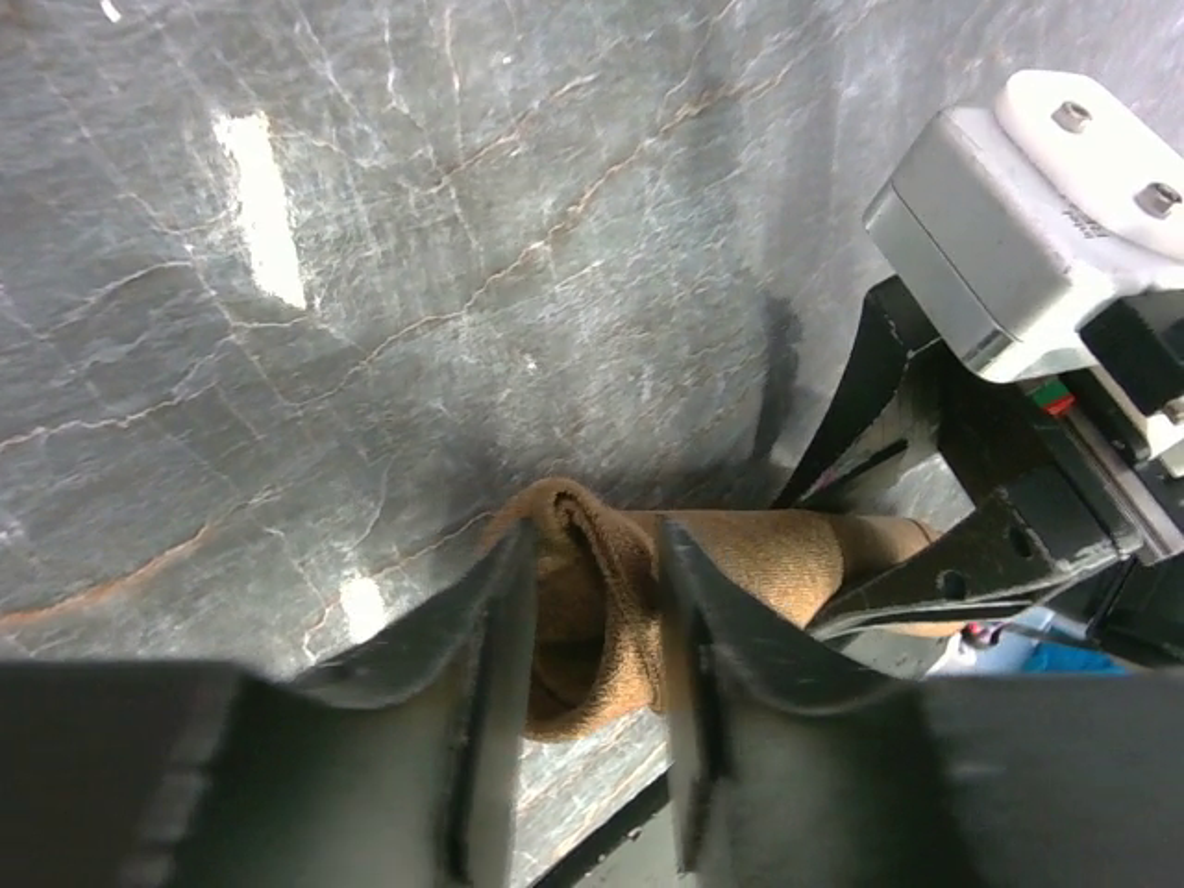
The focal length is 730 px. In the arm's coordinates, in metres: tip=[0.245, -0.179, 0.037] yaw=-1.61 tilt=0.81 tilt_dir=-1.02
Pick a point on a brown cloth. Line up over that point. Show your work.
Brown cloth: pixel (803, 574)
Where the gripper would land: (581, 529)
Gap right in the picture ≈ 0.069 m
Gap up in the picture ≈ -0.038 m
Picture right, in the arm's axes = (cos(yaw), sin(yaw)) = (cos(-1.61), sin(-1.61)) = (-0.039, -0.999)
Picture up, in the arm's axes = (-sin(yaw), cos(yaw)) = (0.999, -0.039)
Move = gap right × picture right + gap up × picture up = 0.069 × (-0.039, -0.999) + (-0.038) × (0.999, -0.039) = (-0.041, -0.067) m
Target = tip + move = (0.245, -0.179) + (-0.041, -0.067) = (0.204, -0.246) m
Distance to move = √((-0.041)² + (-0.067)²) = 0.079 m
Lined up already (within 0.02 m)? 0.079 ≥ 0.02, so no
